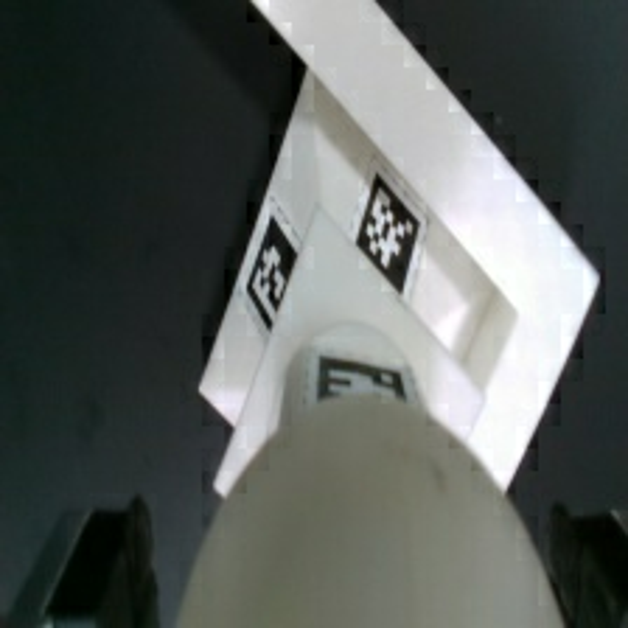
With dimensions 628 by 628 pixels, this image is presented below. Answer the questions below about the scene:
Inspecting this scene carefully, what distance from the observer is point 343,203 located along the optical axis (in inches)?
6.50

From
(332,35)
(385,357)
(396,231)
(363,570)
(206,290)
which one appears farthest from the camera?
(206,290)

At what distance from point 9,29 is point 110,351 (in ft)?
0.27

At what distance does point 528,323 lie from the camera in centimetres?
16.0

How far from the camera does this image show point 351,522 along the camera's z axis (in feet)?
0.21

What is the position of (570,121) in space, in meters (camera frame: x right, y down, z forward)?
(0.101, -0.042, 0.178)

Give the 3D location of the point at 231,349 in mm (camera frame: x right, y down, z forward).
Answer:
(-36, 9, 183)

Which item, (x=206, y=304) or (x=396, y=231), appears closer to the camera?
(x=396, y=231)

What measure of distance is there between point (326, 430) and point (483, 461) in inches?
4.39

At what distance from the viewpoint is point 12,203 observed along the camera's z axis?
187mm

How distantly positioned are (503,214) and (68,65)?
0.17 m

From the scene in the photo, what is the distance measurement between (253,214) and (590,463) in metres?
0.16

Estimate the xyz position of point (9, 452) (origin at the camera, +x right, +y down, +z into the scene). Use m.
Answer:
(-0.143, 0.037, 0.205)

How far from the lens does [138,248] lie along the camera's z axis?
0.19 m

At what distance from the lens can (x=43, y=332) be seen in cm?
19.6

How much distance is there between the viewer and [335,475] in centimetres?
7.1

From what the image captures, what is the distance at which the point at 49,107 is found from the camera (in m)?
0.18

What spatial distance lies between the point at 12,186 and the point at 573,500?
0.841 feet

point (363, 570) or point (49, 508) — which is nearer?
point (363, 570)

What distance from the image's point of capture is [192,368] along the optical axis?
0.20 meters

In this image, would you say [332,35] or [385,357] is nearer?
[385,357]

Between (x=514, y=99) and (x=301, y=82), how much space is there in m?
0.09

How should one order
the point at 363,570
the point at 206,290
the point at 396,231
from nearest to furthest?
the point at 363,570, the point at 396,231, the point at 206,290
